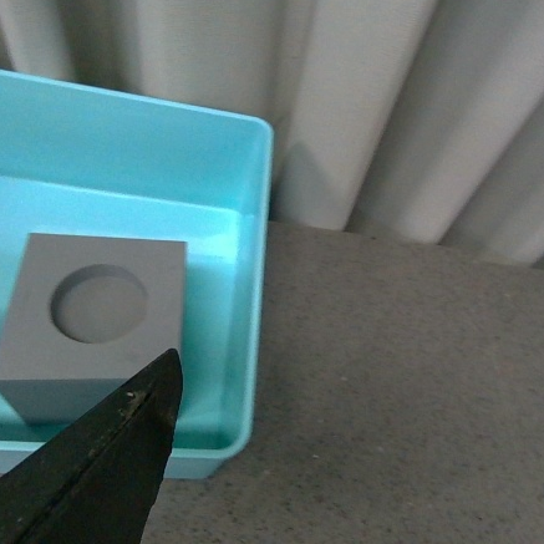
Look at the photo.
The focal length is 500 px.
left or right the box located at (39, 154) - left
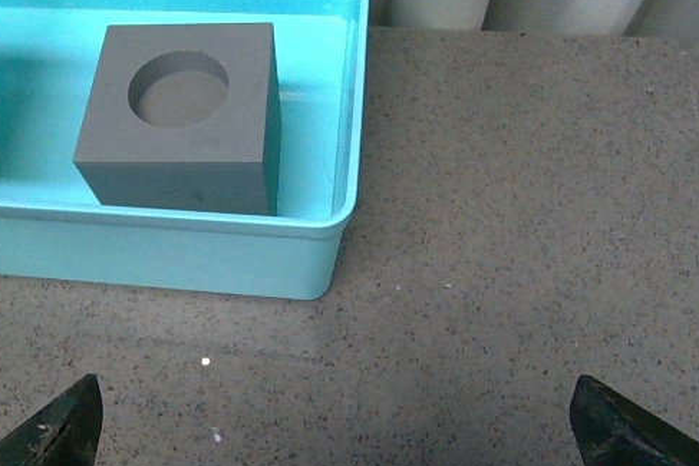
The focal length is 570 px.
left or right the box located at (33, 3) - left
